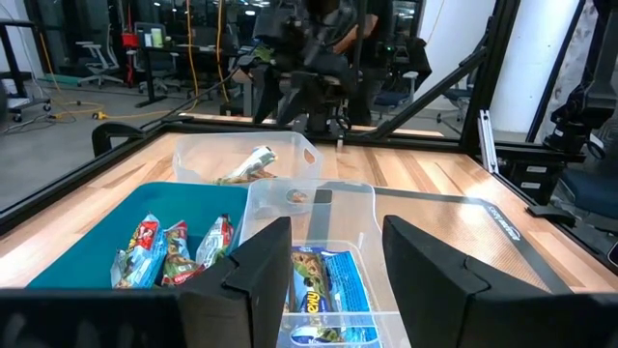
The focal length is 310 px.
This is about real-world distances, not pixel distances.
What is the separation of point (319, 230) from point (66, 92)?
4.857 m

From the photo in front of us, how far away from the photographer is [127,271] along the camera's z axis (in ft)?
0.921

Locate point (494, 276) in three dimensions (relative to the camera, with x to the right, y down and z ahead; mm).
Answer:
(38, 21, 64)

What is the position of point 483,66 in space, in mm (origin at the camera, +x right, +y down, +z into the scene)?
(389, -251, 702)

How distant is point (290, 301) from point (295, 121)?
1.771 feet

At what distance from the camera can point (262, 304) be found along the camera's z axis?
66mm

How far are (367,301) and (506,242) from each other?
0.854 ft

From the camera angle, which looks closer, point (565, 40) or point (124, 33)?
point (565, 40)

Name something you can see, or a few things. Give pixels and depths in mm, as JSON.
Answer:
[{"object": "teal tray", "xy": [87, 252], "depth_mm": 266}]

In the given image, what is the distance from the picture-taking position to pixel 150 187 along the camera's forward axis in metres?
0.352

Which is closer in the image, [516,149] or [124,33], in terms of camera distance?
[516,149]

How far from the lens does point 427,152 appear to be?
74.7cm

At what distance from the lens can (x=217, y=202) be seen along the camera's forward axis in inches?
14.31

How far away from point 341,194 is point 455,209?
233 millimetres

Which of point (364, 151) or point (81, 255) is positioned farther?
point (364, 151)

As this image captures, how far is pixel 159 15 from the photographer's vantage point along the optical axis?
358.7cm

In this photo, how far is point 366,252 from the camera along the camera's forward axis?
379 mm

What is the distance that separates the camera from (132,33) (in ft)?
11.617
